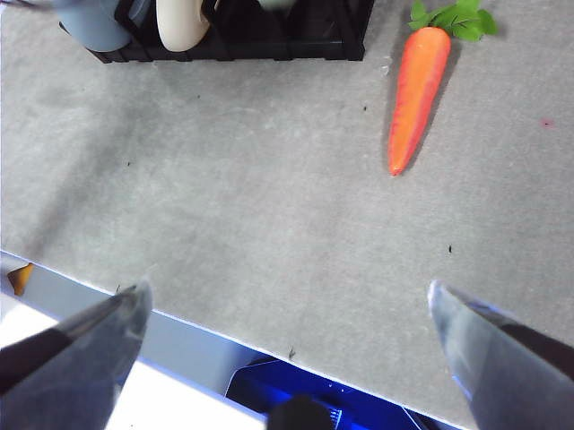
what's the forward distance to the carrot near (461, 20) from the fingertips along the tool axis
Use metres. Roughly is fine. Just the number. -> 0.30
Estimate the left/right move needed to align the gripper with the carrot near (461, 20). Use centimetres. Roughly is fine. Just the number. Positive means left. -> -15
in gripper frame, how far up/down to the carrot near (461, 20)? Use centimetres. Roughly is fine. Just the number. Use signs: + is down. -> -10
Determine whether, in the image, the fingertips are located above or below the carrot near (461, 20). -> below
